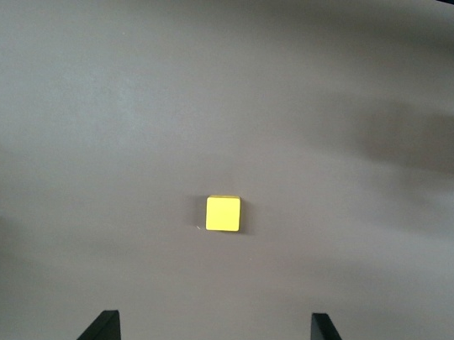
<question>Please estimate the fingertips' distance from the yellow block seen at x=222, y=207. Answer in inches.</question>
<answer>Measured at the fingertips, my distance to the yellow block seen at x=222, y=207 is 13.0 in.</answer>
